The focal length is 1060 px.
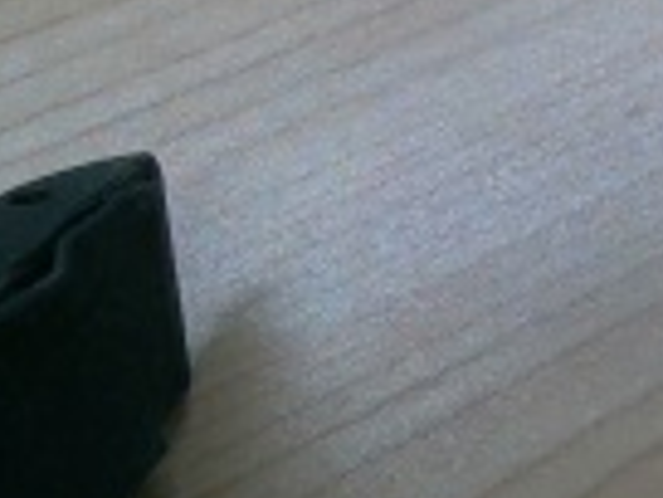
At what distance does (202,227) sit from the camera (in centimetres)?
11.1

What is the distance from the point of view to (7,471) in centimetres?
7.3

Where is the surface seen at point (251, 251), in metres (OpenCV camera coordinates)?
(-0.007, 0.000, 0.109)

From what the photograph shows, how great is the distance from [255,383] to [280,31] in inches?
1.49

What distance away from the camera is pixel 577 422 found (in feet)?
0.317

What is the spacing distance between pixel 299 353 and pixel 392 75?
0.030 m

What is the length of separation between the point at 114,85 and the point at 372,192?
3.1 cm

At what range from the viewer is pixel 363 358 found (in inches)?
4.06

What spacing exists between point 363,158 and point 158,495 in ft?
0.119

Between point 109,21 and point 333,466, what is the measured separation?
0.179 ft

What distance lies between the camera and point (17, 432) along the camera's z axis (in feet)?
0.242

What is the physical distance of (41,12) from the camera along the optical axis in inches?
4.86

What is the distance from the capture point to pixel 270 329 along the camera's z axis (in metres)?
0.106

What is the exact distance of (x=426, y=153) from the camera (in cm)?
10.8

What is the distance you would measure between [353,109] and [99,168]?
0.107ft

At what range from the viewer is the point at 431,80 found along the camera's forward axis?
0.365 ft

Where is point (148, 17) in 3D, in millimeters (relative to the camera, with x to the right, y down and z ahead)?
(-19, -25, 121)

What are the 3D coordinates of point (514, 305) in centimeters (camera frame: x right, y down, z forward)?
(1.8, 0.5, 10.2)
